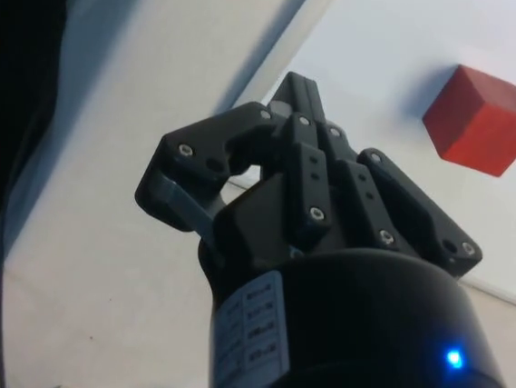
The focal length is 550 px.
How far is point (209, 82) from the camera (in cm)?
40.2
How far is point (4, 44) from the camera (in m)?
0.944
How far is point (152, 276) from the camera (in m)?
0.542
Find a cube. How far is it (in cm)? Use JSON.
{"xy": [475, 121], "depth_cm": 35.5}
